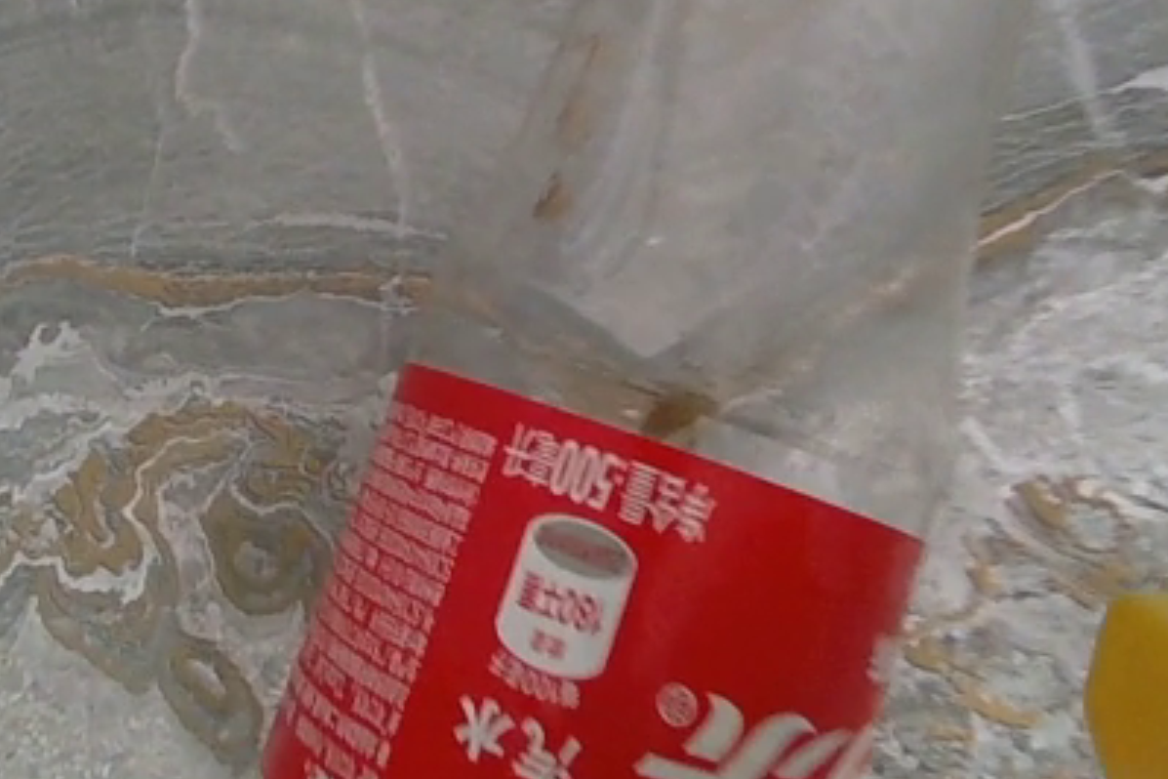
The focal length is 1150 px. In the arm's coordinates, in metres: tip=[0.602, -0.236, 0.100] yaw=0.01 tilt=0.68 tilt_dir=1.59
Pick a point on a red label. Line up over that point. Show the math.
Red label: pixel (586, 695)
Spot straight below the gripper: (528, 646)
Offset right in the picture ~ 0.005 m
Offset up in the picture ~ -0.004 m
Picture right, in the arm's axes = (cos(yaw), sin(yaw)) = (cos(0.01), sin(0.01)) = (1.000, 0.010)
Picture up, in the arm's axes = (-sin(yaw), cos(yaw)) = (-0.010, 1.000)
Move = offset right * picture right + offset up * picture up = 0.005 * (1.000, 0.010) + (-0.004) * (-0.010, 1.000) = (0.005, -0.004) m
Target = tip + move = (0.602, -0.236) + (0.005, -0.004) = (0.607, -0.240) m
Length of the move = sqrt(0.005**2 + (-0.004)**2) = 0.006 m
Already lined up (within 0.02 m)? 0.006 < 0.02, so yes
